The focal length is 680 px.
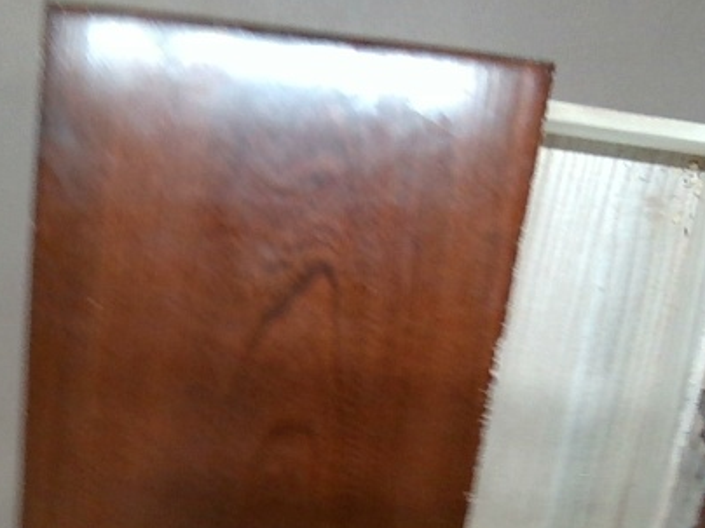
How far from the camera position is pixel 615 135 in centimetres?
41.2

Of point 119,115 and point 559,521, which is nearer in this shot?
point 119,115

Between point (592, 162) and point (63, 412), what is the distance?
0.351 m

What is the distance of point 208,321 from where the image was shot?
0.349 metres

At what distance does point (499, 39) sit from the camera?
1.797ft

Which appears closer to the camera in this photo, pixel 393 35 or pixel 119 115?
pixel 119 115

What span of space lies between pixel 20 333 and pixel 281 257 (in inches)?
12.86

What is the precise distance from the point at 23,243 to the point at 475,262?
38.8cm

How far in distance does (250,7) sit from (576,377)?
0.365 meters

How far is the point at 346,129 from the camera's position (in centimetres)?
34.4

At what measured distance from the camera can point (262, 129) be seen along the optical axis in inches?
13.45

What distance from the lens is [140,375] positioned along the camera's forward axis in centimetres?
34.9

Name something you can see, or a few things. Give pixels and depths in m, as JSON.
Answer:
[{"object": "drawer", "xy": [599, 394], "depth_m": 0.464}, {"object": "box", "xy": [266, 324], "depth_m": 0.351}]

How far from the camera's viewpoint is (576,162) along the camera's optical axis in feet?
1.460

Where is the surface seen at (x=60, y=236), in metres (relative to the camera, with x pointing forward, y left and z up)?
(0.342, 0.152, 0.015)

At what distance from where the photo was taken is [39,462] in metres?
0.350

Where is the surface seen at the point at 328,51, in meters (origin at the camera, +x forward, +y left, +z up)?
(0.339, 0.012, 0.102)

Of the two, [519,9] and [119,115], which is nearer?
[119,115]
